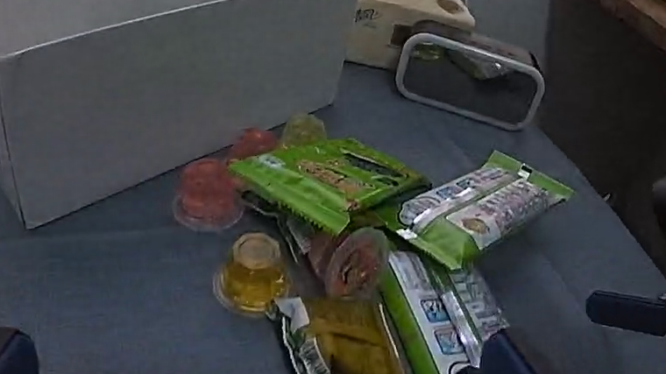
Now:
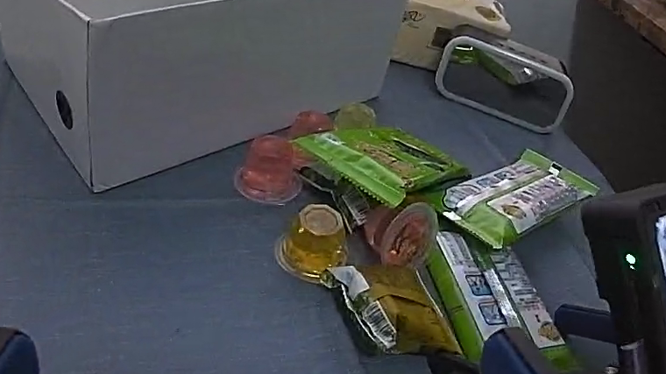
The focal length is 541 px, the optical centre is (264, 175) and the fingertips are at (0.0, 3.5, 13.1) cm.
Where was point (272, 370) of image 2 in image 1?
out of view
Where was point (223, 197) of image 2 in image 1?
[161, 226]
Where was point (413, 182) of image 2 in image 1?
[360, 203]
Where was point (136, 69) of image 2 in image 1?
[59, 99]
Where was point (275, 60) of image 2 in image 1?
[209, 77]
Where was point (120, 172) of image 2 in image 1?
[53, 206]
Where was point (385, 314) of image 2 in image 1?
[320, 353]
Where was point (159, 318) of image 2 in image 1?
[90, 362]
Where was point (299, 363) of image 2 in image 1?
out of view
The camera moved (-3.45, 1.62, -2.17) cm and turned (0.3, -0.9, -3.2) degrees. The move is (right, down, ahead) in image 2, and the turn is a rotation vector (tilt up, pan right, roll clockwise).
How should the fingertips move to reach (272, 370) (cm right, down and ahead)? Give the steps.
In image 1: out of view, so can't triangulate
Depth: about 26.2 cm
Right of the camera: about 0.4 cm
Down from the camera: about 9.9 cm
From the fingertips = (right, down, depth) - fingertips = (0.4, 9.9, 26.2) - (0.0, 3.5, 13.1) = (0.4, 6.4, 13.1) cm
Is that point where the fingertips would close? no
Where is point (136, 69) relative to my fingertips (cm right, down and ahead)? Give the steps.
In image 1: (59, 99)
Lens distortion: too large to triangulate
Depth: about 30.0 cm
Right of the camera: about -7.4 cm
Down from the camera: about -6.1 cm
From the fingertips = (right, down, depth) - fingertips = (-7.4, -6.1, 30.0) - (0.0, 3.5, 13.1) = (-7.4, -9.6, 16.9) cm
Is that point where the fingertips would close? no
